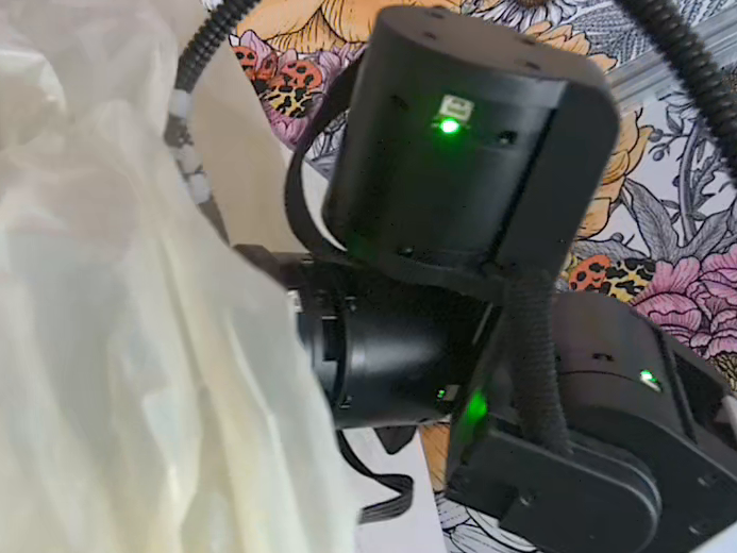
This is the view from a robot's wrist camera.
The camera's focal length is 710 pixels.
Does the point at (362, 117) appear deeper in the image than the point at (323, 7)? Nope
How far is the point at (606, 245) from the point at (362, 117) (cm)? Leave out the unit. 79.6
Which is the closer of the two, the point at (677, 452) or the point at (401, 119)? point at (401, 119)
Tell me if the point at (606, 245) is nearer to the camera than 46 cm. Nope
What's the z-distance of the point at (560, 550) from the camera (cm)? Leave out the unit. 23.9
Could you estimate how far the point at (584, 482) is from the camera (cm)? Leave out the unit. 22.5
